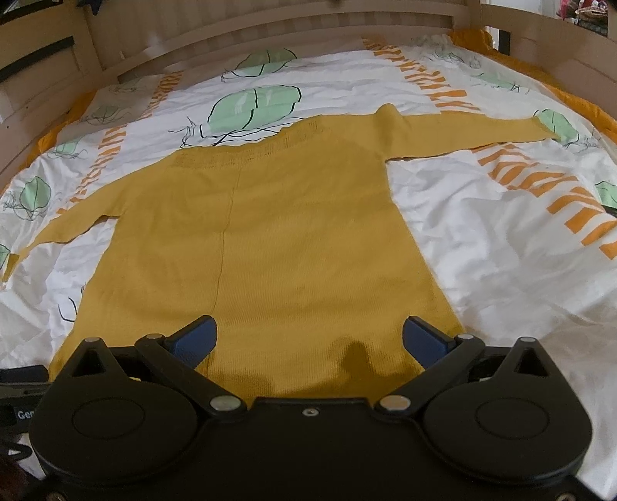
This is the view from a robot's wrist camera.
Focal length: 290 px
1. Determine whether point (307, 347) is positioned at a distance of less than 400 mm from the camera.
yes
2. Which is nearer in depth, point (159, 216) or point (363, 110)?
point (159, 216)
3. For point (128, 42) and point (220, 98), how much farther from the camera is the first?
294 mm
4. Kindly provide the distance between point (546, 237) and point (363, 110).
414 mm
